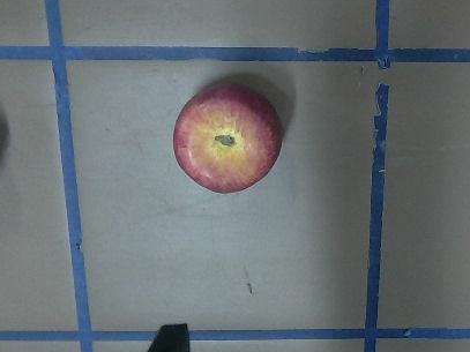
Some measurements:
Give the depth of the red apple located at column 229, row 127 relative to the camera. 351 mm
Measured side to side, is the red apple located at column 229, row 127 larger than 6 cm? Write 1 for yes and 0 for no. 1
